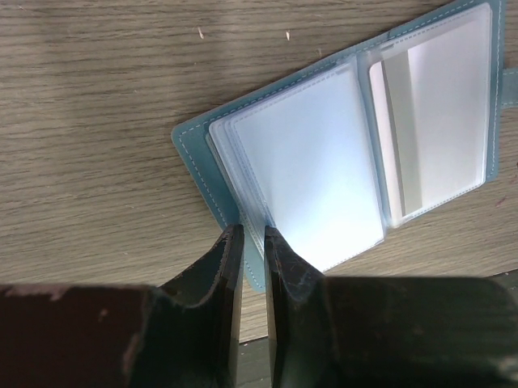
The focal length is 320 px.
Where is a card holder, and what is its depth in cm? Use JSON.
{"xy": [344, 149], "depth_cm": 14.7}
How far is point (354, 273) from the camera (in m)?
0.198
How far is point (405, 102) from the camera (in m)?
0.146
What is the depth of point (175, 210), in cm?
14.6
